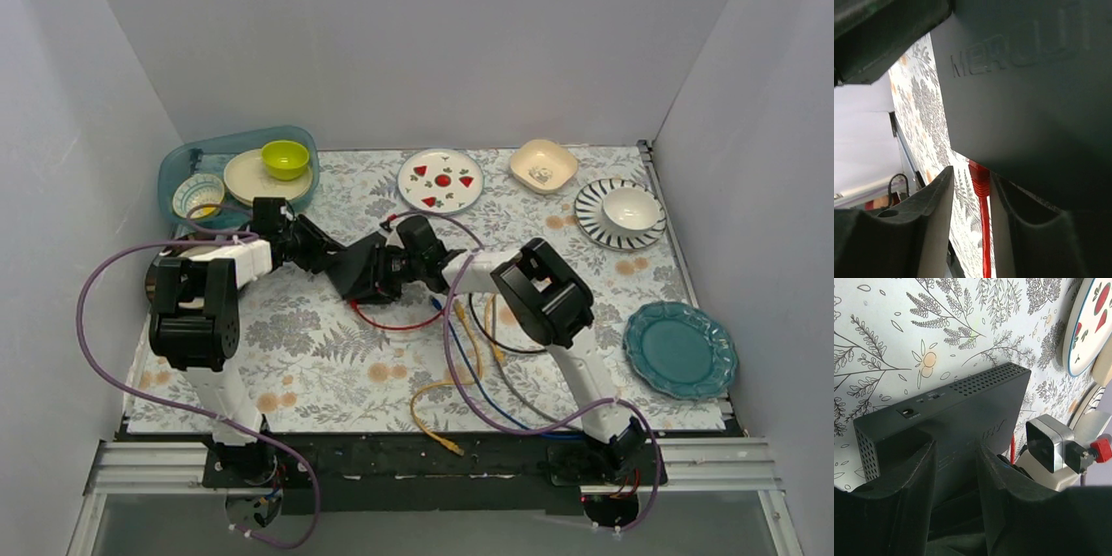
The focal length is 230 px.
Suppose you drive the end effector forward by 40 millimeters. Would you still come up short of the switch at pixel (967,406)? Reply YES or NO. NO
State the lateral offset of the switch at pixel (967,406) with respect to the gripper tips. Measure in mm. Roughly 8 millimeters right.
